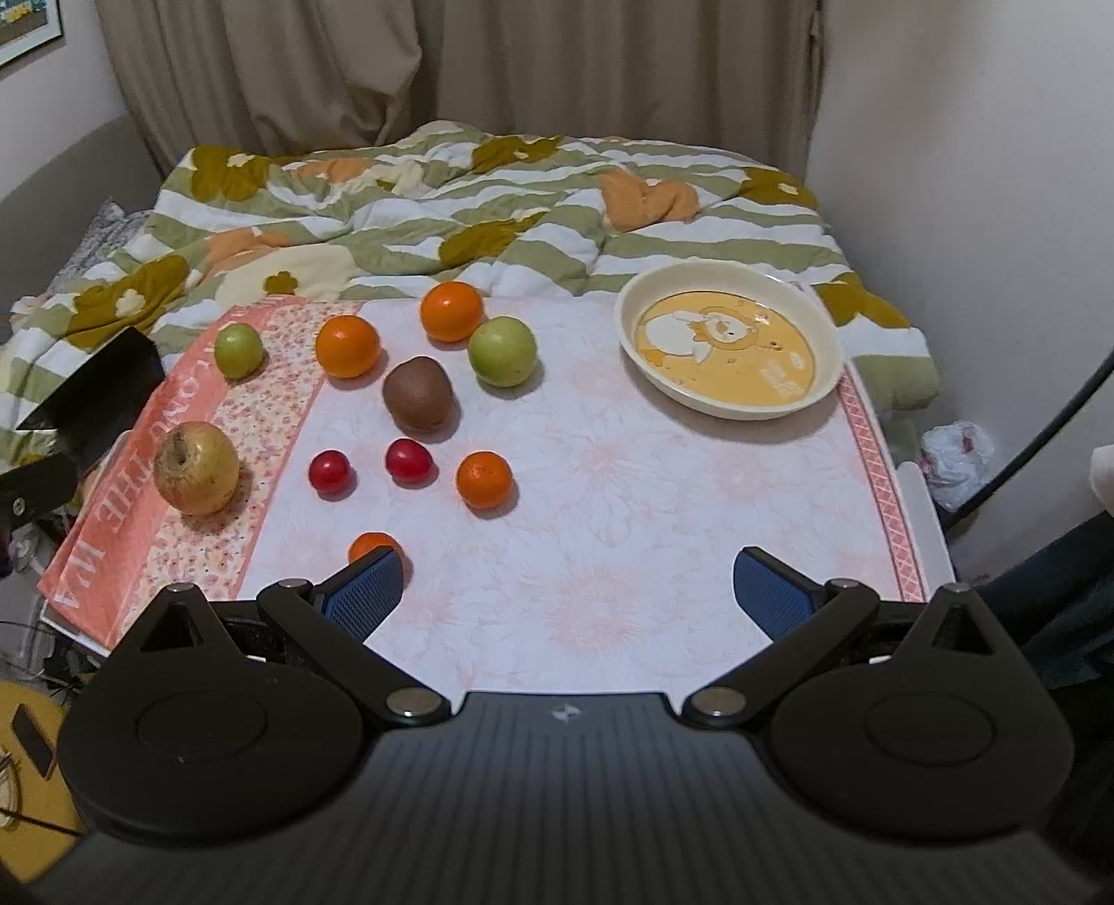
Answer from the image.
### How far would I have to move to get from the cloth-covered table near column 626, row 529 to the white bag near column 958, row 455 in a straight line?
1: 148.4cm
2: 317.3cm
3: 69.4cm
3

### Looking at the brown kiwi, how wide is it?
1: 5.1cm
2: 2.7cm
1

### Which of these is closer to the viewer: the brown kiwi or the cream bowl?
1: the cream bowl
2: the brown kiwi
2

